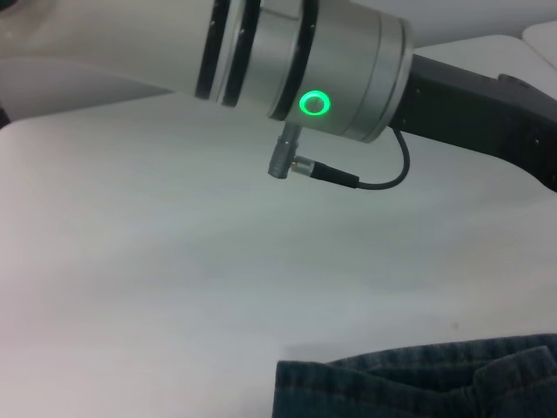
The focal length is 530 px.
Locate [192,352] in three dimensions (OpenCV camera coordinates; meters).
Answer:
(-0.060, 0.095, 0.352)

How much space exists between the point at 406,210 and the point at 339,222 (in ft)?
0.181

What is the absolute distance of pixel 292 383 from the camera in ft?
1.048

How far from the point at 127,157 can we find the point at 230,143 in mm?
98

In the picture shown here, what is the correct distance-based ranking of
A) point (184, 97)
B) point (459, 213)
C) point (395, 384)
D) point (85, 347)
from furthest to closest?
point (184, 97) → point (459, 213) → point (85, 347) → point (395, 384)

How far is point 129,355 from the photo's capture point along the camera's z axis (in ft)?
1.159

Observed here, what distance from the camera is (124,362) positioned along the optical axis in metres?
0.350

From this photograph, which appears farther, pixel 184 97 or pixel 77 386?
pixel 184 97

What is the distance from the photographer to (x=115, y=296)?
0.389 m

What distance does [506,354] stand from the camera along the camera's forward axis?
0.331 meters

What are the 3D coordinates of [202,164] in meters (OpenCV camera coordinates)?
(-0.076, -0.043, 0.490)

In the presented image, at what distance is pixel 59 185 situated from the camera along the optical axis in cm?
48.1

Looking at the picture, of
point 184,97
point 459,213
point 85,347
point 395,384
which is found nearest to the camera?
point 395,384

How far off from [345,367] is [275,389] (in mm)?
45

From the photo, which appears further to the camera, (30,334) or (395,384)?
(30,334)

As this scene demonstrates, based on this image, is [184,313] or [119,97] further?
[119,97]

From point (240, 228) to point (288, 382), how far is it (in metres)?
0.145

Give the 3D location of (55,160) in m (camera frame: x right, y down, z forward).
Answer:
(-0.218, -0.047, 0.506)

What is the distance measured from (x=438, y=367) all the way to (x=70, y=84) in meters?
0.468

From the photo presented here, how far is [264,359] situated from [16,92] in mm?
415

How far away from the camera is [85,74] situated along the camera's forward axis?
22.36 inches

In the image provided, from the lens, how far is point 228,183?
469 millimetres

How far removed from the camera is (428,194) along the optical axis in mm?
441
